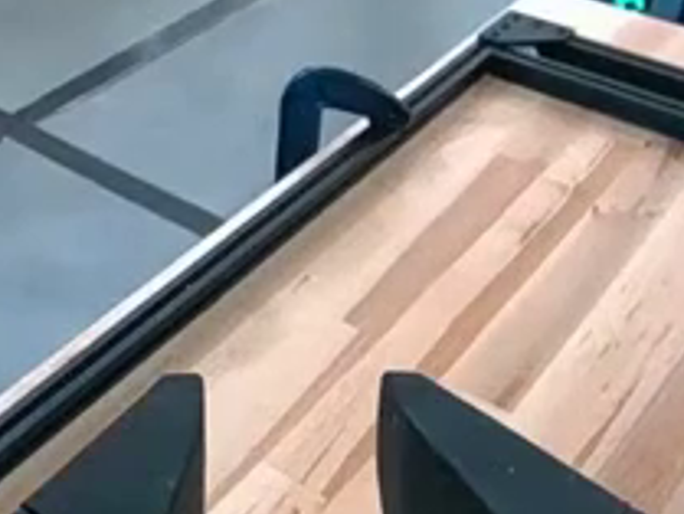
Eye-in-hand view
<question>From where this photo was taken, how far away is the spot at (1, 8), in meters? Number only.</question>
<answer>2.975</answer>
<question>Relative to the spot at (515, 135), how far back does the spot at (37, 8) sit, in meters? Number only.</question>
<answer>2.152</answer>
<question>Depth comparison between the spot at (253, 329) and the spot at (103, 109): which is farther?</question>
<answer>spot at (103, 109)</answer>
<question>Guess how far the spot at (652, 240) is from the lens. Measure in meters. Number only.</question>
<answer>0.744</answer>
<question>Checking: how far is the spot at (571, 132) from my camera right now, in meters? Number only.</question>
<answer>0.844</answer>
